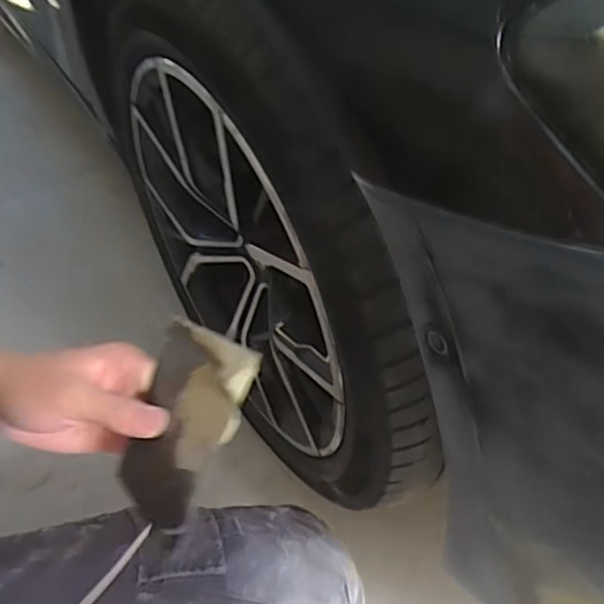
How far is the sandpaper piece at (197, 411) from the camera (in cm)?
37.9
